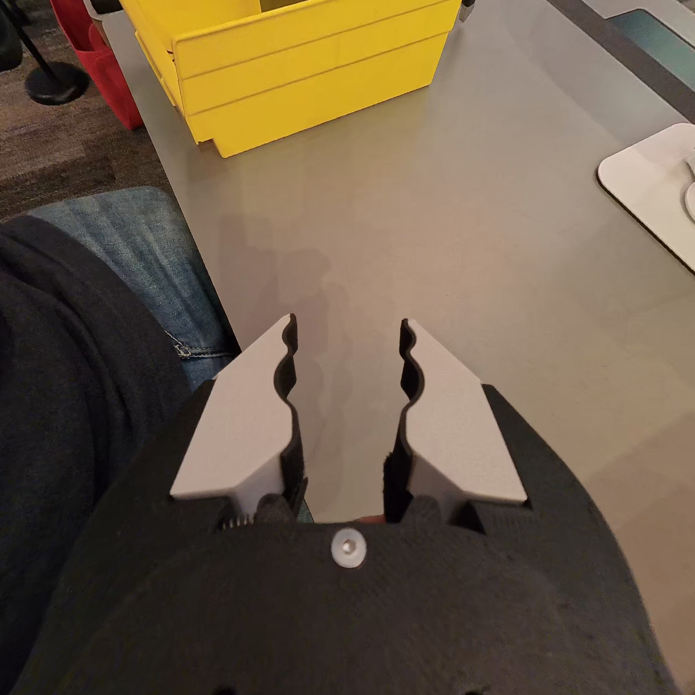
[request] which of pixel 630,125 and pixel 260,42 does the camera see from farther away
Use a full sentence.
[reply] Between pixel 630,125 and pixel 260,42, the object deeper in the scene is pixel 630,125.
[request] In terms of depth, which comes first from the camera: pixel 614,298 or pixel 43,612? Use a full sentence.
[reply] When pixel 614,298 and pixel 43,612 are compared by distance to the camera, the closer is pixel 43,612.
[request] does pixel 6,459 exceed 300 millimeters in distance from the camera
(yes/no)
[reply] no
[request] How far back from the lens is pixel 59,76? I need it in millimeters. Use a full sentence.
[reply] Relative to the camera, pixel 59,76 sits at a depth of 1291 millimeters.
[request] What is the direct line distance between pixel 614,298 and pixel 6,459? I need it in millimeters. Use a full sentence.
[reply] The distance of pixel 614,298 from pixel 6,459 is about 447 millimeters.
